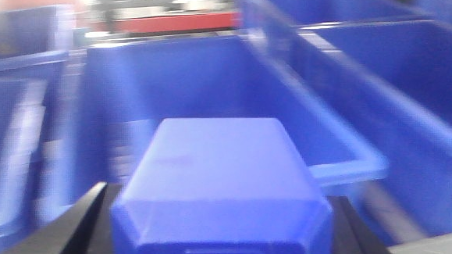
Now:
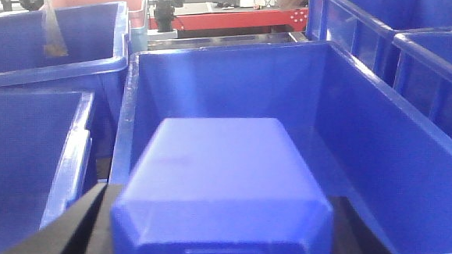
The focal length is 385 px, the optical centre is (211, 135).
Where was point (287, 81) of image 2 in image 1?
[211, 71]
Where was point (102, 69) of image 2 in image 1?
[46, 60]
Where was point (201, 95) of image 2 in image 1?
[137, 84]
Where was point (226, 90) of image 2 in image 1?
[158, 79]
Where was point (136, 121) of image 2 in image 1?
[73, 101]
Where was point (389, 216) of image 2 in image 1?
hidden
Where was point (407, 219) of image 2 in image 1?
hidden
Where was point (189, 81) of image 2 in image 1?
[125, 72]
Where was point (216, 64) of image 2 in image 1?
[148, 56]
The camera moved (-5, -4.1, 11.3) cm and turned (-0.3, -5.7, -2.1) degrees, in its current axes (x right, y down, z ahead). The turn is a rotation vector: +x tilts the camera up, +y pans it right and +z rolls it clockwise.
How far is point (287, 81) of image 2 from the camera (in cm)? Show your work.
Same point in image 1: (211, 71)
Lens distortion: small
Corrected for the turn = (211, 71) rotated by (0.3, 5.7, 2.1) degrees = (252, 69)
Parallax in x = 252 − 287 = -35 px
Pixels from centre = 252 − 211 = 41 px
Depth = (focal length × move right − pixels from centre × move ahead) / parallax = (385 × (-5) − 41 × 11.3) / (-35) = (-1925 − 463.3) / (-35) = -2388.3 / (-35) = 68.2 cm
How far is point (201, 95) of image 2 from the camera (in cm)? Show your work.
Same point in image 1: (137, 84)
Lens distortion: small
Corrected for the turn = (137, 84) rotated by (0.3, 5.7, 2.1) degrees = (178, 81)
Parallax in x = 178 − 201 = -23 px
Pixels from centre = 178 − 211 = -33 px
Depth = (focal length × move right − pixels from centre × move ahead) / parallax = (385 × (-5) − (-33) × 11.3) / (-23) = (-1925 − (-372.9)) / (-23) = -1552.1 / (-23) = 67.5 cm
